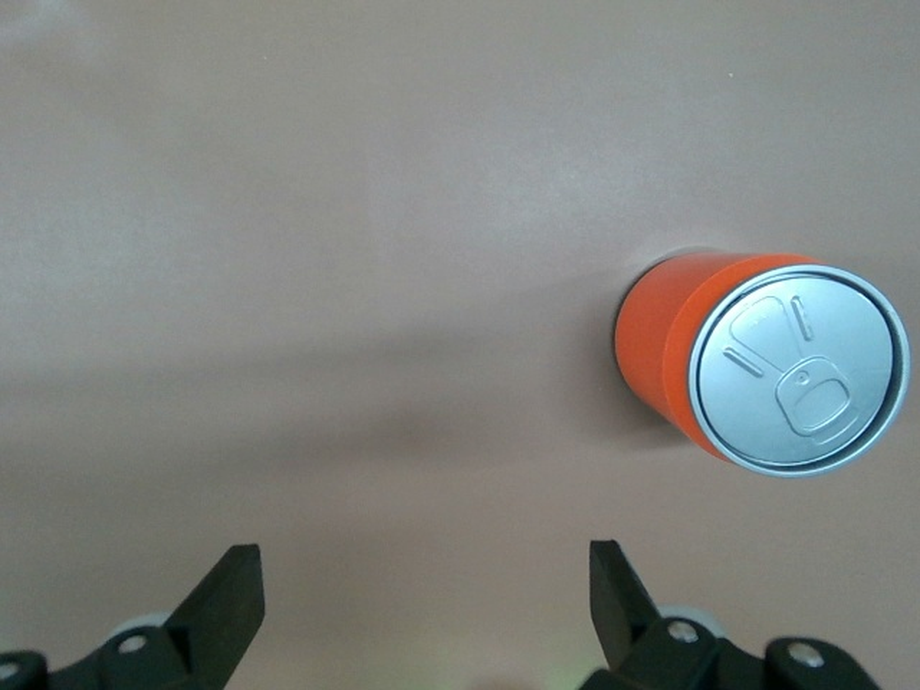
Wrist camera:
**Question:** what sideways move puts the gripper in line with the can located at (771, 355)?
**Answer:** Right 246 mm

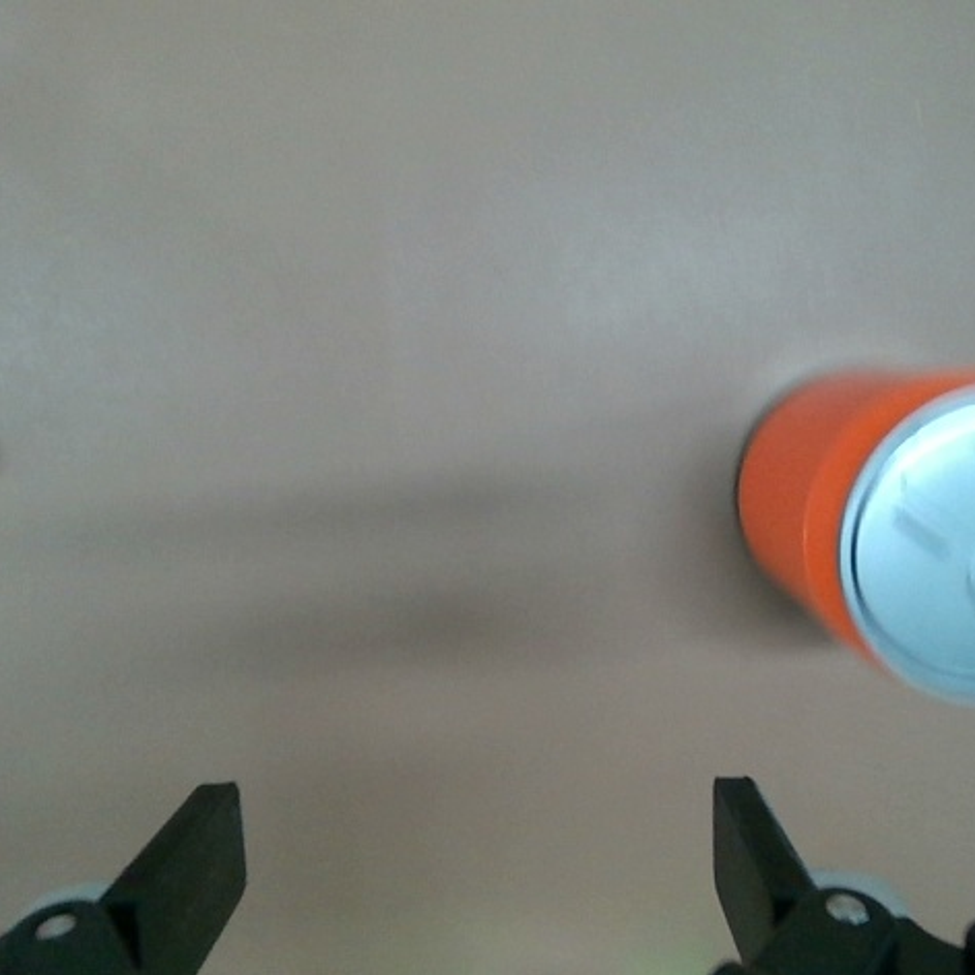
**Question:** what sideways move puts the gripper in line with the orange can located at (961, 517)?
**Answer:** Right 235 mm

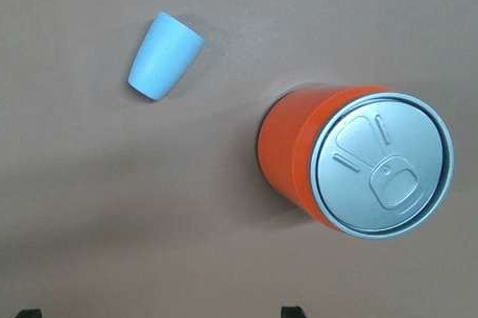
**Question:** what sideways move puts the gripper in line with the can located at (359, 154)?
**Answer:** Right 199 mm

